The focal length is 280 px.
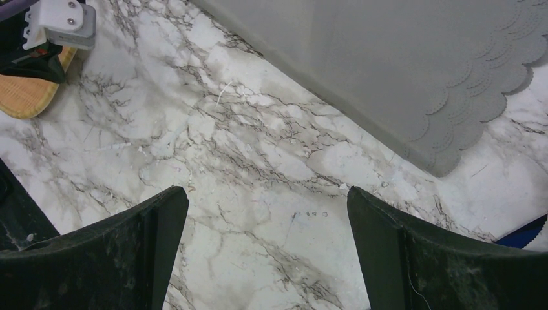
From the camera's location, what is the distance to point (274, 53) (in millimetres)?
334

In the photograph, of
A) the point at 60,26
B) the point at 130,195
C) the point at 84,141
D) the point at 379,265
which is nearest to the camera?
the point at 379,265

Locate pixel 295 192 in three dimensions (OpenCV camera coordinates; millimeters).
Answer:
(23, 41, 327)

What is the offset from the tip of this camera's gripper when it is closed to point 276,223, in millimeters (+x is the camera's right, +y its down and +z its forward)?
(6, 60, 179)

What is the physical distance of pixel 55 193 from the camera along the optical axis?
41.7cm

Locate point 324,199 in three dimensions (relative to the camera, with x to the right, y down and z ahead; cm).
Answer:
(5.6, 4.8, 31.8)

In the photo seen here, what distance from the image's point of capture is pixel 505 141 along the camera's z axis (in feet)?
0.92

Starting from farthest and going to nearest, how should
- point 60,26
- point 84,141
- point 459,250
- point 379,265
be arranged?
point 84,141, point 60,26, point 379,265, point 459,250

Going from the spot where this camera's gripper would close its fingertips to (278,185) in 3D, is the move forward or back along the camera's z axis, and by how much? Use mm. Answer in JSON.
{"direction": "forward", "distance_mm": 184}

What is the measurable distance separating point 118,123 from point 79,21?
15.3cm

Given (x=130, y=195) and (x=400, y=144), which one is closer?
(x=400, y=144)

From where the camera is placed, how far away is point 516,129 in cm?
28.0

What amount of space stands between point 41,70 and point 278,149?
12.81 inches

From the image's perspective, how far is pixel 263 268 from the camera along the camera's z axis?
325mm

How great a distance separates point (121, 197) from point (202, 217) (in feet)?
0.42

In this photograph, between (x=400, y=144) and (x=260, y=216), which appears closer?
(x=400, y=144)

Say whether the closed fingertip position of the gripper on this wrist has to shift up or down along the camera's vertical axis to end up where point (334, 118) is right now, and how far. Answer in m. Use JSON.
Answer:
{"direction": "up", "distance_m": 0.063}

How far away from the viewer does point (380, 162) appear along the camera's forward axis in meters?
0.31

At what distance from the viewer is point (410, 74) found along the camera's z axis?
30.0 centimetres

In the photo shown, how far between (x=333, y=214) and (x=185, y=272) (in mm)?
197

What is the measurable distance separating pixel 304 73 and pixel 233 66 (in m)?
0.10

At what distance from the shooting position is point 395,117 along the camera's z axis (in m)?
0.30

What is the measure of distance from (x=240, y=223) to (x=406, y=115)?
0.22m

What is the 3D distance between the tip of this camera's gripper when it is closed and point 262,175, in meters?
0.19

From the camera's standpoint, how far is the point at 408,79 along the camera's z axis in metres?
0.30

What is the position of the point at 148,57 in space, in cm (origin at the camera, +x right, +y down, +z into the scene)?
(-18.5, -14.5, 40.7)

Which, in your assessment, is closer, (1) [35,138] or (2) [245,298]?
(2) [245,298]
